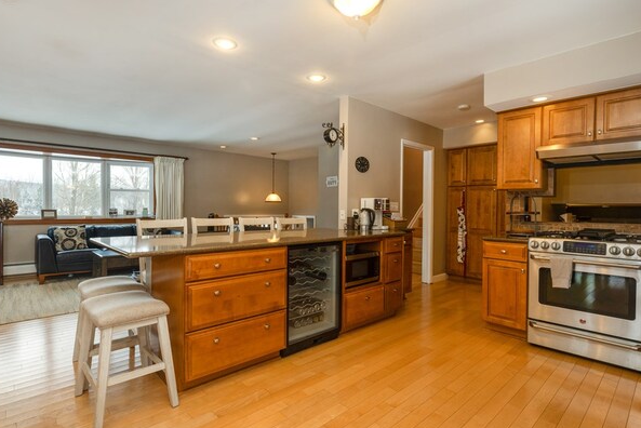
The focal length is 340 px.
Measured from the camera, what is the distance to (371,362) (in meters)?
2.53

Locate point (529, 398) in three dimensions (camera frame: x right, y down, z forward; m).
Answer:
(1.27, 1.13, 2.10)

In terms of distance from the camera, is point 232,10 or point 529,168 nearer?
point 232,10

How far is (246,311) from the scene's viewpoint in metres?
2.27

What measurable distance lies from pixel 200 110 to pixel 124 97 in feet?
2.94

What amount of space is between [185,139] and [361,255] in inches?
190

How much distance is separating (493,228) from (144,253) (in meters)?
4.70

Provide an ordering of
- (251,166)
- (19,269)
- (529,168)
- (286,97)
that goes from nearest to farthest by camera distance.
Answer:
(529,168), (286,97), (19,269), (251,166)

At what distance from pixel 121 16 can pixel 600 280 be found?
12.8 ft

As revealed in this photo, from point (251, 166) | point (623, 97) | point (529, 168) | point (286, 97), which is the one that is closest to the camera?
point (623, 97)

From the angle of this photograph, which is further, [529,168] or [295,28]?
[529,168]

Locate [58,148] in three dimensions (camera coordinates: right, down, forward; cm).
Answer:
(-437, -109, 555)

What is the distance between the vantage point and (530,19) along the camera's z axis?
2.26 meters

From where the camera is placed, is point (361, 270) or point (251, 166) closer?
point (361, 270)

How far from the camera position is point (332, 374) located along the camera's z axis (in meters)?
2.34

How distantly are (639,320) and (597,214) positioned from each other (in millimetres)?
1213

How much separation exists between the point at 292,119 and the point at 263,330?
338 centimetres

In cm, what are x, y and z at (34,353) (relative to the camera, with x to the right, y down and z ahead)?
(-222, 109, 258)

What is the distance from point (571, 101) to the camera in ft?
9.78

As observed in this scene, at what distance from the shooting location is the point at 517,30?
2407mm

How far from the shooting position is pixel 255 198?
8.37 m

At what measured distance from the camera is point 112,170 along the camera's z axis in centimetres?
631

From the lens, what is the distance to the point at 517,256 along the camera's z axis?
3.01m
